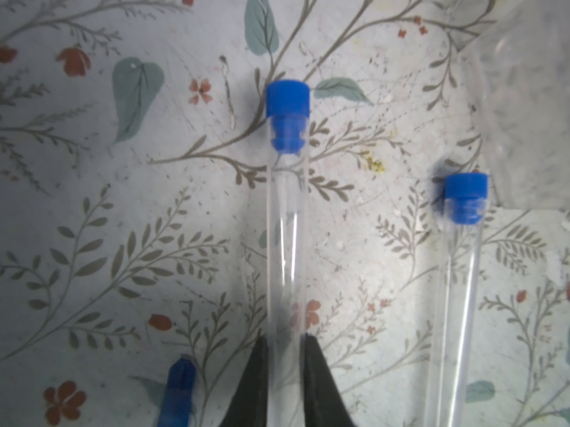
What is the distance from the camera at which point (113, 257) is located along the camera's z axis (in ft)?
0.32

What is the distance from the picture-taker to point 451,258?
114 mm

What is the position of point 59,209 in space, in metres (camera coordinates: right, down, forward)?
(-0.090, -0.001, 0.096)

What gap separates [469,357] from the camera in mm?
117

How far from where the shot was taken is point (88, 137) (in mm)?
97

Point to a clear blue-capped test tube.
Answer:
(286,228)

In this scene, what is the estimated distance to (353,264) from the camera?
0.364 ft

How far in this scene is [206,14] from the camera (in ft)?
0.33

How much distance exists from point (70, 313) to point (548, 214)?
0.23 metres

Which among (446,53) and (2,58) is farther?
(446,53)

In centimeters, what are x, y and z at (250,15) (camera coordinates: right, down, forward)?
(-1.5, -8.0, 10.3)

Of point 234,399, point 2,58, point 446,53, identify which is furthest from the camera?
point 446,53

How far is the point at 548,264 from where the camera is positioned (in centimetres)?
12.3

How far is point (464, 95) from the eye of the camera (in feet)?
0.38

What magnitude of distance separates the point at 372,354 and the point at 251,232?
78mm

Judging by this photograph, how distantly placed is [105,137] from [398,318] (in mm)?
149

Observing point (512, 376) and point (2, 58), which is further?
point (512, 376)

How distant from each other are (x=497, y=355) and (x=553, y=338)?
0.107ft
